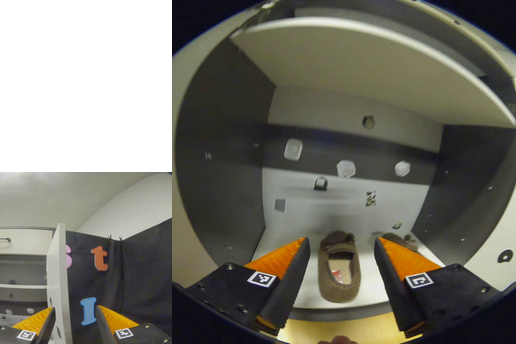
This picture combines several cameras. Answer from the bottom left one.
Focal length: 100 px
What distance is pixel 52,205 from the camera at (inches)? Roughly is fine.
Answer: About 64 inches from the camera.
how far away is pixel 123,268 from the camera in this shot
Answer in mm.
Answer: Pixel 123,268 sits about 1003 millimetres away.
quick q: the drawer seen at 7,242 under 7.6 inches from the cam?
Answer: no
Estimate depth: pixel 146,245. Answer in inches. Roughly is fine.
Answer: 33 inches, roughly.
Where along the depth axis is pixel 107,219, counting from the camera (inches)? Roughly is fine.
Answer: Roughly 63 inches from the viewpoint.
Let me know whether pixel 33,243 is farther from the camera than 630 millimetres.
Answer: no
